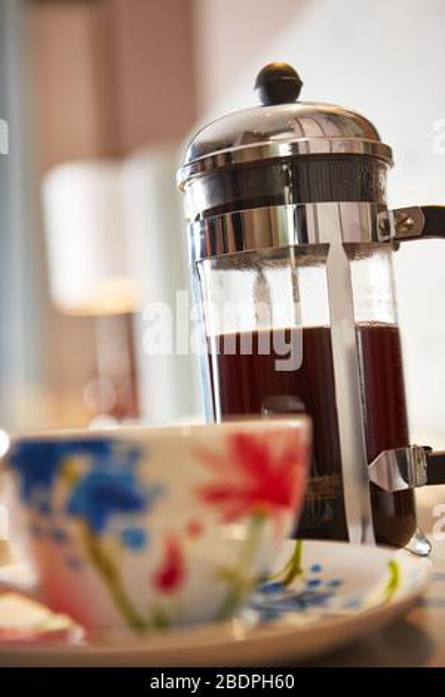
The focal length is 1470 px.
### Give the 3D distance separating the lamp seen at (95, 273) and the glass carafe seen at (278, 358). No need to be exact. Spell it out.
One thousand nine hundred five millimetres.

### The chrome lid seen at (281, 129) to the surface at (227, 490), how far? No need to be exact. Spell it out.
Two hundred forty-nine millimetres.

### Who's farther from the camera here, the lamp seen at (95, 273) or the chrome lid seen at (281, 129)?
The lamp.

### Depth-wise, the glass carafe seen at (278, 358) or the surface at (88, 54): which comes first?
The glass carafe seen at (278, 358).

